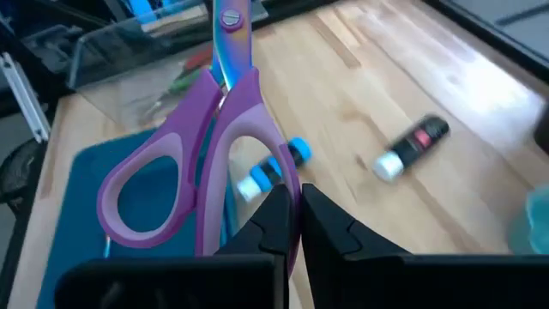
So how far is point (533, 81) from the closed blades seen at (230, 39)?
Approx. 45.4 centimeters.

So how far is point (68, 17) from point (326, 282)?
Approx. 57.7 centimeters.

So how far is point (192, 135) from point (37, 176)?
Approx. 46.5 centimeters.

